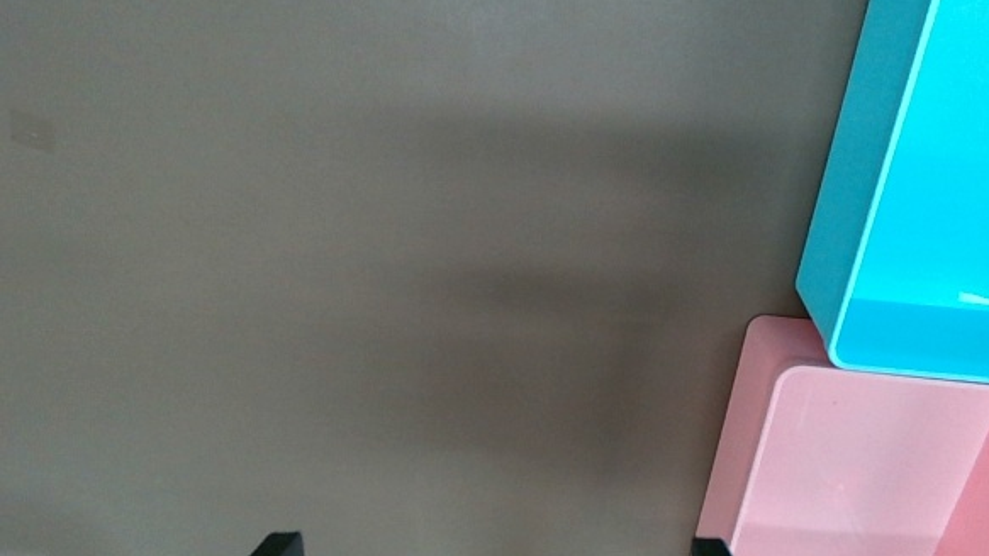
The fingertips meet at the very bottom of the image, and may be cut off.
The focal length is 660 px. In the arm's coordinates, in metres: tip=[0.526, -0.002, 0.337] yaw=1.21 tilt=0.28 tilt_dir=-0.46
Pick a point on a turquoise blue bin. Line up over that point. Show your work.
Turquoise blue bin: at (882, 160)
Where the gripper would land: (540, 216)
Offset right in the picture: about 0.193 m
Offset up in the picture: about 0.058 m
Picture right, in the arm's axes = (cos(yaw), sin(yaw)) = (cos(1.21), sin(1.21)) = (0.353, 0.936)
Picture up, in the arm's axes = (-sin(yaw), cos(yaw)) = (-0.936, 0.353)
Move = offset right * picture right + offset up * picture up = 0.193 * (0.353, 0.936) + 0.058 * (-0.936, 0.353) = (0.014, 0.201) m
Goal = tip + move = (0.526, -0.002) + (0.014, 0.201) = (0.540, 0.199) m
Length of the move = sqrt(0.014^2 + 0.201^2) = 0.201 m
Lined up before the move (within 0.02 m)? 0.201 >= 0.02, so no
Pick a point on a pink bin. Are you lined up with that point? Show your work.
Pink bin: at (745, 465)
Where the gripper would land: (540, 216)
Offset right in the picture: about 0.146 m
Offset up in the picture: about -0.161 m
Picture right, in the arm's axes = (cos(yaw), sin(yaw)) = (cos(1.21), sin(1.21)) = (0.353, 0.936)
Picture up, in the arm's axes = (-sin(yaw), cos(yaw)) = (-0.936, 0.353)
Move = offset right * picture right + offset up * picture up = 0.146 * (0.353, 0.936) + (-0.161) * (-0.936, 0.353) = (0.202, 0.080) m
Goal = tip + move = (0.526, -0.002) + (0.202, 0.080) = (0.728, 0.078) m
Length of the move = sqrt(0.202^2 + 0.080^2) = 0.217 m
Lined up (within 0.02 m)? 0.217 >= 0.02, so no
